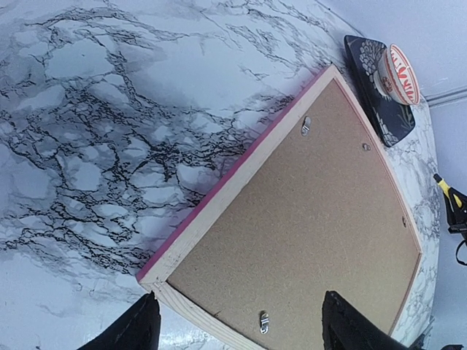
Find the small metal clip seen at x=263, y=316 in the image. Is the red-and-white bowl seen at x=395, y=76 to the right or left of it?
right
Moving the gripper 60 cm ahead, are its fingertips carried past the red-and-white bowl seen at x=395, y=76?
yep
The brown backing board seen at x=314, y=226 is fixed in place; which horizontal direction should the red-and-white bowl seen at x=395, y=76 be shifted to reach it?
left
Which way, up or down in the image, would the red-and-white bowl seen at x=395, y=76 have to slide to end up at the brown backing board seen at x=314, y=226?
down
